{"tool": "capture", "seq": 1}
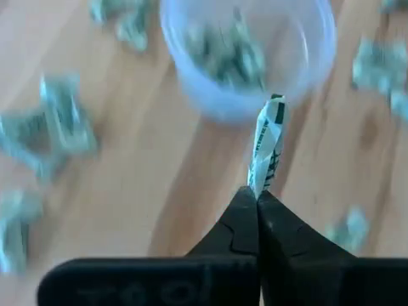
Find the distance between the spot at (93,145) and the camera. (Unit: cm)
22.0 centimetres
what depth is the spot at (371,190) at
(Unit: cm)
23.9 centimetres
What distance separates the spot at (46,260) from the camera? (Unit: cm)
20.4 centimetres
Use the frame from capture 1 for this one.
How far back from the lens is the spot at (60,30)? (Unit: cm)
23.8 centimetres
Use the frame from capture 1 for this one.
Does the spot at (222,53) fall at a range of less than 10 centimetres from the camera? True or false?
false
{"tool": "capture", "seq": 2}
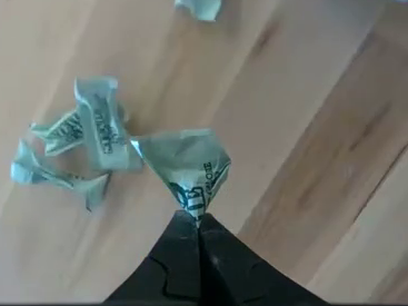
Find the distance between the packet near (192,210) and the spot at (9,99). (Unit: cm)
17.0 centimetres
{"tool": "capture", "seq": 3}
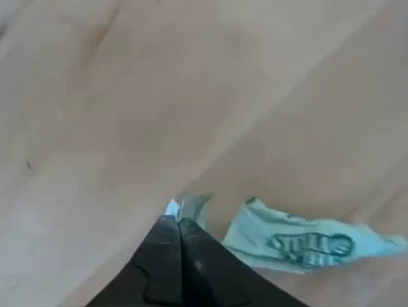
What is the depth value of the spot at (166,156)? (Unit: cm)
12.1 centimetres
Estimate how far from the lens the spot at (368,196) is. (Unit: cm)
14.4 centimetres
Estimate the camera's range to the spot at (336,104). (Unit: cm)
13.2 centimetres
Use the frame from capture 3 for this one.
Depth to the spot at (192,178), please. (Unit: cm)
12.5 centimetres
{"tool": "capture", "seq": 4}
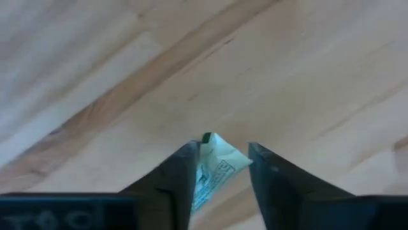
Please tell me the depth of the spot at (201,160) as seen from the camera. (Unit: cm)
9.9 centimetres
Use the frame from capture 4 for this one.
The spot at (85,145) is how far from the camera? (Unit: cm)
8.3 centimetres
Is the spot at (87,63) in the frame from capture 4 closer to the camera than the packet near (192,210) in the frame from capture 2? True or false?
true
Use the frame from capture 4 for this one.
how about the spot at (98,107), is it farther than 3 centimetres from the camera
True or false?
true
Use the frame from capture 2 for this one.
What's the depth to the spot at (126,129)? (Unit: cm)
20.2 centimetres
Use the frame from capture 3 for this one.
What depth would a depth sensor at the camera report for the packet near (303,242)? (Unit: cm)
13.2 centimetres
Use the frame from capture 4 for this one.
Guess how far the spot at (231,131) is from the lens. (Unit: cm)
9.4 centimetres
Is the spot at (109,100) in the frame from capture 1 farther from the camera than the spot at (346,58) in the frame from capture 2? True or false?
true
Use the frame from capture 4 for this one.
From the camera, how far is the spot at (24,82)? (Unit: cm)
7.0 centimetres
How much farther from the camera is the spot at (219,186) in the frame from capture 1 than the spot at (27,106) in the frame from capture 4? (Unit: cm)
15.3 centimetres
